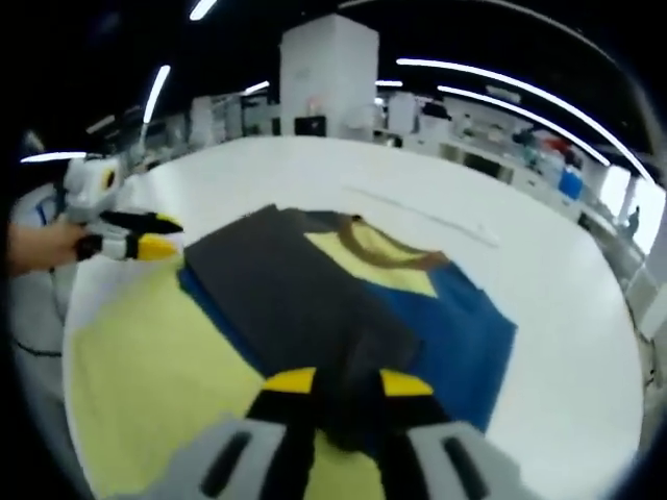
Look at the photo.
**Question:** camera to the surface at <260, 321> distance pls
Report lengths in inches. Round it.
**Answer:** Approx. 6 in

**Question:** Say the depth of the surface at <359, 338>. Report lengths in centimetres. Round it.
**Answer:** Approx. 15 cm

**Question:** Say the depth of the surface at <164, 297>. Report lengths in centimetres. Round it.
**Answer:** Approx. 17 cm

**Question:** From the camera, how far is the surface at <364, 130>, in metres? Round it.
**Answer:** Approx. 2.35 m

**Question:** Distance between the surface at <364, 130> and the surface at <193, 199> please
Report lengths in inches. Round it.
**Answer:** Approx. 103 in

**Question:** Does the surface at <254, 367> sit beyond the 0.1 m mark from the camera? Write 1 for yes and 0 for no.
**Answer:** 1

